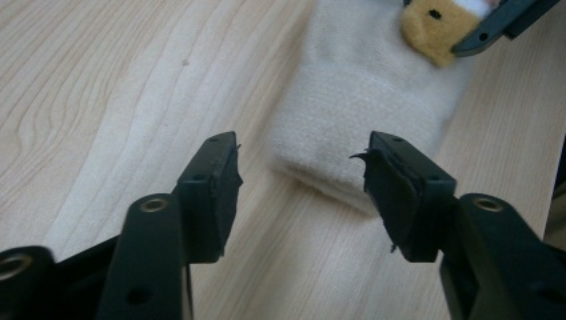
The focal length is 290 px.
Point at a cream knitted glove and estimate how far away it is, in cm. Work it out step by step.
Location: (369, 87)
Endpoints: (325, 192), (399, 26)
Apparent size = √((399 − 325)² + (192 − 26)²) = 182 px
Real size ≈ 8.8 cm
Depth = focal length × real size / apparent size = 290 × 8.8 / 182 = 14.0 cm
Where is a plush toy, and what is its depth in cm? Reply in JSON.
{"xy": [439, 22], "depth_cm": 12.9}
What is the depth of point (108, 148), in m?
0.154
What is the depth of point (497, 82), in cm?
19.7
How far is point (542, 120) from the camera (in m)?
0.192
